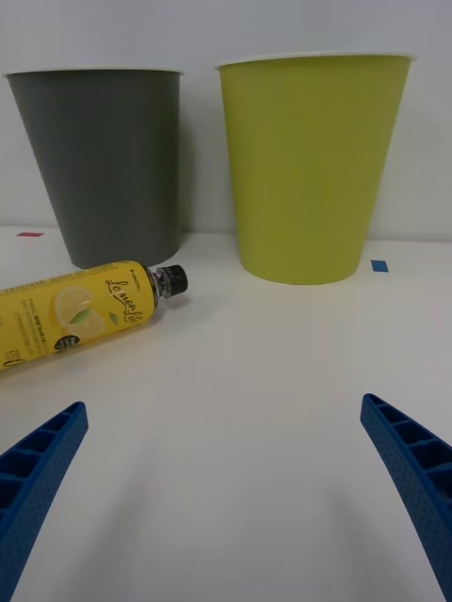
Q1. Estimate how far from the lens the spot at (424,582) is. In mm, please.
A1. Looks like 170 mm.

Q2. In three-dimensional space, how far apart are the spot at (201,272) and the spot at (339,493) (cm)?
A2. About 32.1 cm.

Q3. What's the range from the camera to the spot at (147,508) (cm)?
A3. The depth is 20.4 cm.

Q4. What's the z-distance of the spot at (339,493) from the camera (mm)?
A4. Close to 209 mm.

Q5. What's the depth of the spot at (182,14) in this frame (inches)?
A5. Estimated at 18.7 in.

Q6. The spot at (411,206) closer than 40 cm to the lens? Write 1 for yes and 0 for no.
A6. 0

